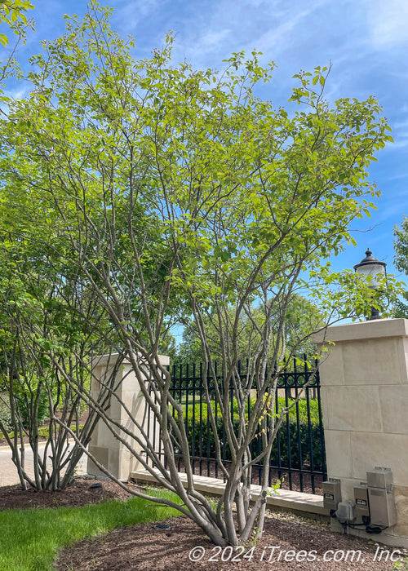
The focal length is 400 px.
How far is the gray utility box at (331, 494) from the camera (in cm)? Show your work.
Opposite edges: (331, 478), (333, 510)
True span ≈ 34.3 cm
Span in pixels = √((333 - 331)² + (510 - 478)²) = 32 px
Distance from the camera = focal length · true span / span in pixels = 400 · 34.3 / 32 = 428.7 cm
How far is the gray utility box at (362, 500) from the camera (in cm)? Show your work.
Opposite edges: (360, 484), (362, 516)
True span ≈ 32.9 cm
Span in pixels = √((362 - 360)² + (516 - 484)²) = 32 px
Distance from the camera = focal length · true span / span in pixels = 400 · 32.9 / 32 = 411.2 cm
